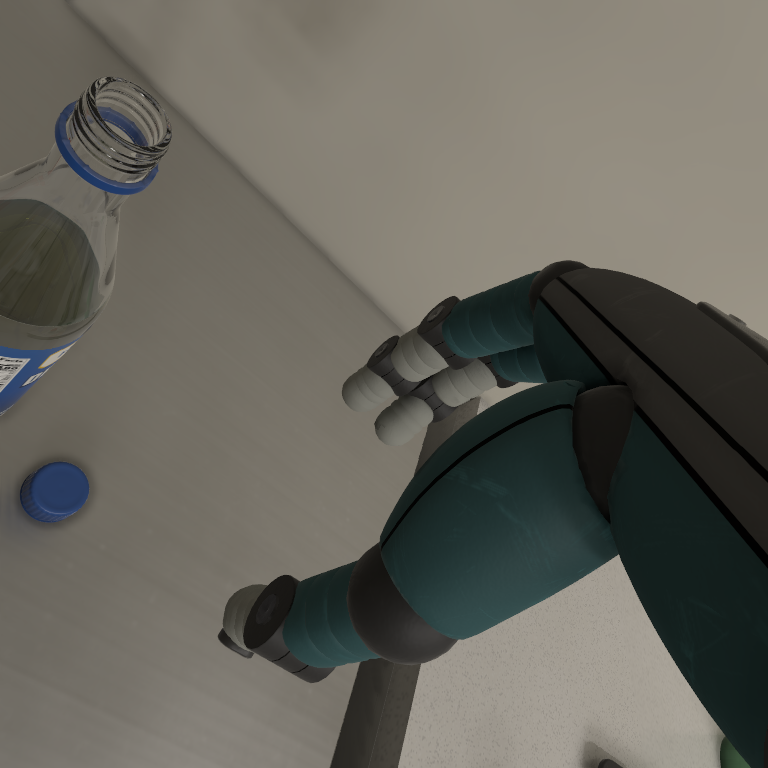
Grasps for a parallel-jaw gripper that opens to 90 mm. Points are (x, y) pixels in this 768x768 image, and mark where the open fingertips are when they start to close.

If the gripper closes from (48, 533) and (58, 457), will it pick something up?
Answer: Yes

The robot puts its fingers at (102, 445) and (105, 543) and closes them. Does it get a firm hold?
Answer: No

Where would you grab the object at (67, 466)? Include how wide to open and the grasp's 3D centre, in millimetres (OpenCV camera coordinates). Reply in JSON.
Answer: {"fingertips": [[22, 455], [78, 532]], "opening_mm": 53, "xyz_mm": [-187, 62, 348]}

